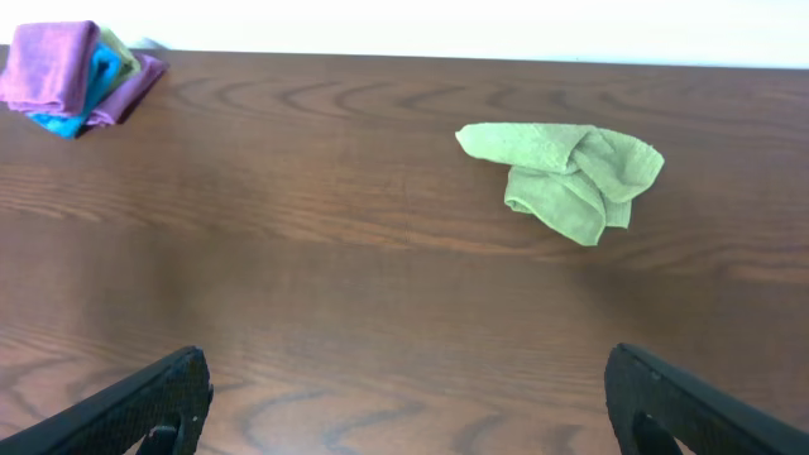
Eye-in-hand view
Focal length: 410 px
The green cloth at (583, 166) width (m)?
0.122 m
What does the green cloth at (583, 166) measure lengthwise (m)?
0.217 m
